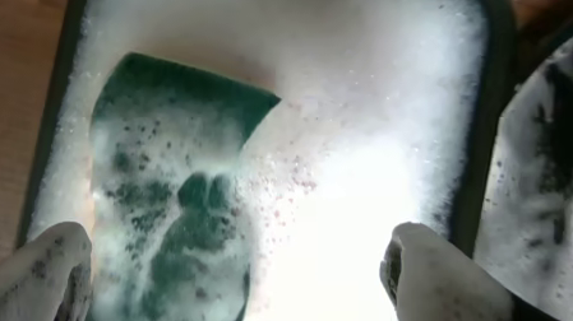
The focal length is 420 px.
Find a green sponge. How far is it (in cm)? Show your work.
Pixel: (162, 190)
Opposite edges: (93, 190), (242, 211)
Apparent size = √((242 - 93)² + (211 - 190)²) = 150 px
True size ≈ 6.2 cm
Distance = focal length × true size / apparent size = 420 × 6.2 / 150 = 17.4 cm
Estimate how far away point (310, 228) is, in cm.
18.9
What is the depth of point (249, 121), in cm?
17.2
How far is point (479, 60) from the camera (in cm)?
18.9
